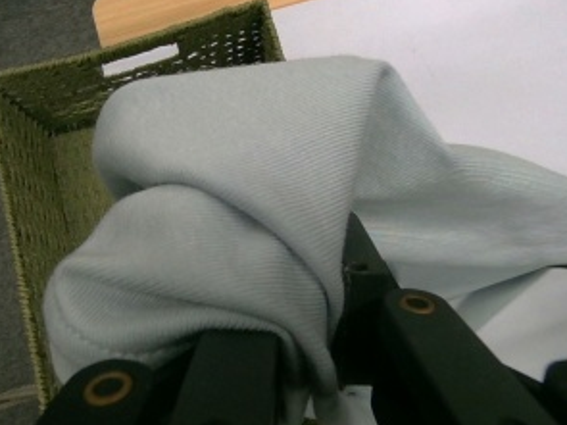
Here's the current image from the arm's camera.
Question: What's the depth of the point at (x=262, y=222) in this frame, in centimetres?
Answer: 7.3

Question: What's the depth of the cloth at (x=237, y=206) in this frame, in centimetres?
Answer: 7.2

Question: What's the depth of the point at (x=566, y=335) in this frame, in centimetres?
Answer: 45.0

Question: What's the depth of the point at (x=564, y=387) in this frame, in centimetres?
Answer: 5.8

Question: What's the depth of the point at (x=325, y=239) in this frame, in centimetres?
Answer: 7.5

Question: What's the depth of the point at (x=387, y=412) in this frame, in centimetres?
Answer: 7.3

